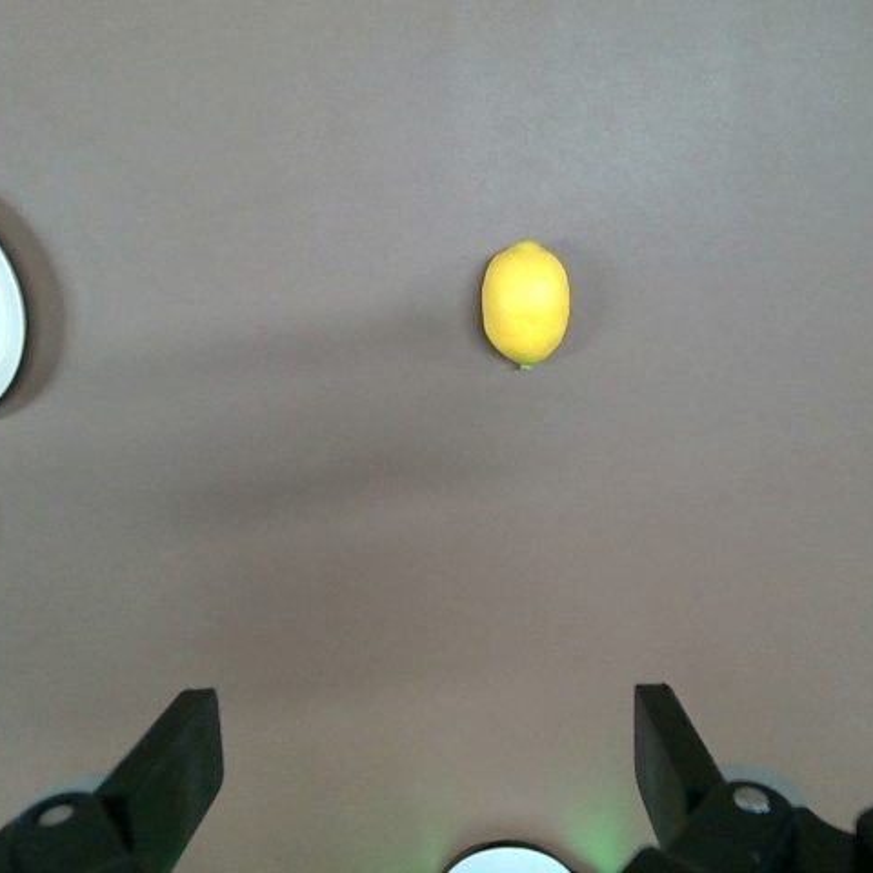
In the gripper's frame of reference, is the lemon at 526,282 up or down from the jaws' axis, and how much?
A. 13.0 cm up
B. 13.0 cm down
A

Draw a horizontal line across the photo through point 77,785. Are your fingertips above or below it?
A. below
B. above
B

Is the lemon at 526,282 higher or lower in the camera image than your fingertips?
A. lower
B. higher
B

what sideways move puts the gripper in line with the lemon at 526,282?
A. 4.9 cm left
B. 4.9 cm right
B

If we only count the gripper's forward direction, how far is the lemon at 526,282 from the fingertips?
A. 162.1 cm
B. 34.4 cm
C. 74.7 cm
B

